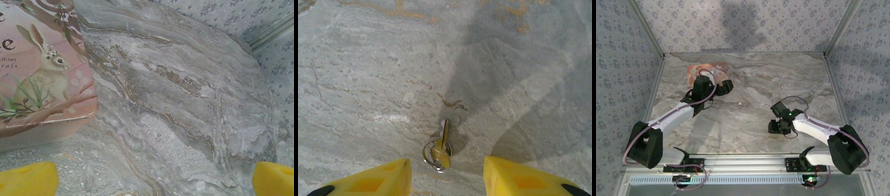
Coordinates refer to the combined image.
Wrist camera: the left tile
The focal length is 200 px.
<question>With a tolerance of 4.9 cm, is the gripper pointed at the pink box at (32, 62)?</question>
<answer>no</answer>
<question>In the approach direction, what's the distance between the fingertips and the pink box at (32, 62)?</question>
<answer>~0.092 m</answer>
